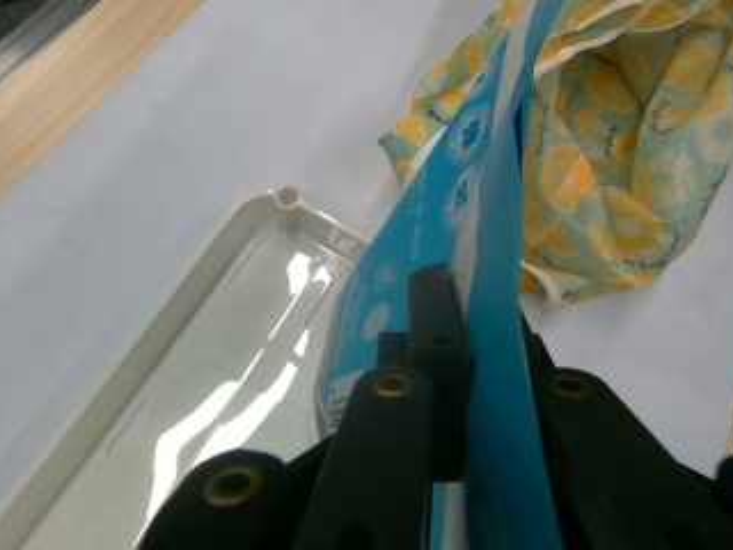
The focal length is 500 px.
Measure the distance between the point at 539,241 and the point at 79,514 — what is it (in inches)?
12.06

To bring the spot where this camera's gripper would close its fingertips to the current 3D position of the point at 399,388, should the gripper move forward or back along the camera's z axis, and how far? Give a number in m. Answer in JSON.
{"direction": "back", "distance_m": 0.039}

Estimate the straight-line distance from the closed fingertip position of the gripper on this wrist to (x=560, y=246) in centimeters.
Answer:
22.0

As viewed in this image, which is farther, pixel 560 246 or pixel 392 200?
pixel 392 200

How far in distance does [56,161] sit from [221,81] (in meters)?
0.122

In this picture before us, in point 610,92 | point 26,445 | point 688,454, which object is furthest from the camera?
point 610,92

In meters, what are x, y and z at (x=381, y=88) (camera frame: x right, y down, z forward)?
(0.012, -0.146, 0.390)

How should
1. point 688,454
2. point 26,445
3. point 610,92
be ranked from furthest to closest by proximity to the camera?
point 610,92, point 688,454, point 26,445

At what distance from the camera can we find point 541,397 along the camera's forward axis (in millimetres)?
69

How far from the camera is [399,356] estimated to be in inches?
3.55

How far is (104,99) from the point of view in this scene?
1.178 ft

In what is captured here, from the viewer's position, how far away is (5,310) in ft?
1.010

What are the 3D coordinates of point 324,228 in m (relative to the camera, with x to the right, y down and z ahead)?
(-0.026, -0.030, 0.317)

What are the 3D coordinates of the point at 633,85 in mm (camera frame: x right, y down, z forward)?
(226, -160, 402)

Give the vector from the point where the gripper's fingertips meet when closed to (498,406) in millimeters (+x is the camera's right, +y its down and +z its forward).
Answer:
(1, 12, -39)

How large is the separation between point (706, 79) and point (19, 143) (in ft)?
1.510

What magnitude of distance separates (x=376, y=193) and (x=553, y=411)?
0.997 feet

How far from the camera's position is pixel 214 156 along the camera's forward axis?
0.354 metres

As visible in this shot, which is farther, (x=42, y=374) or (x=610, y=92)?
(x=610, y=92)

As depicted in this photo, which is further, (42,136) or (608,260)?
(42,136)

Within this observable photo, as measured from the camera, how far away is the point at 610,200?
0.989 feet

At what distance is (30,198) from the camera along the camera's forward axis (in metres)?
0.331

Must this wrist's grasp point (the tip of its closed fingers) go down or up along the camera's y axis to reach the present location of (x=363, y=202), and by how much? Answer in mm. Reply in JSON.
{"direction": "up", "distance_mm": 59}

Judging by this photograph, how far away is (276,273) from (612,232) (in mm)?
217

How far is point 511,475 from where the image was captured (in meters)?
0.067

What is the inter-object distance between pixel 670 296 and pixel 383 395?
0.371 meters

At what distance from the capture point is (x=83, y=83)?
1.205ft
